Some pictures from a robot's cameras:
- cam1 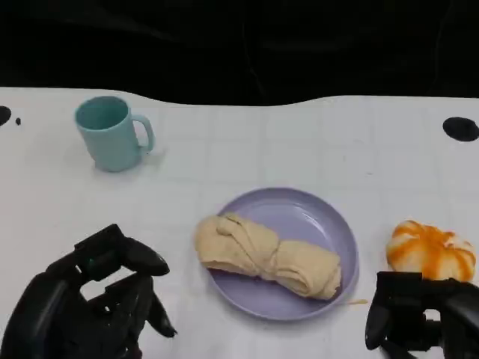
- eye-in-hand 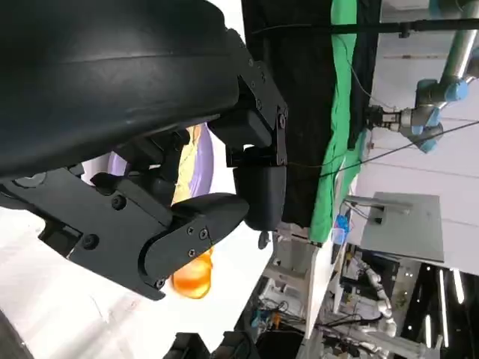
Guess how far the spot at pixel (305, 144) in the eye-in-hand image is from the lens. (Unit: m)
0.98m.

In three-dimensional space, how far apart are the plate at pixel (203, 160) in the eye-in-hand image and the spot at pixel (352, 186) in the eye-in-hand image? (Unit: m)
1.35m.

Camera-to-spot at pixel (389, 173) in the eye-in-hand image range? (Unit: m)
1.93m.

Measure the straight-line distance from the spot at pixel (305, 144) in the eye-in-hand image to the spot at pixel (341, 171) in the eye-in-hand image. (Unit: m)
0.22m.

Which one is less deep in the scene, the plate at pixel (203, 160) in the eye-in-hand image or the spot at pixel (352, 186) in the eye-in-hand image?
The plate at pixel (203, 160) in the eye-in-hand image.

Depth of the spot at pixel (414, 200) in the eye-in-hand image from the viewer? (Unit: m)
1.47m.

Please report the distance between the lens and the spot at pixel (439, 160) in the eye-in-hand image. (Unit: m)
1.78m.

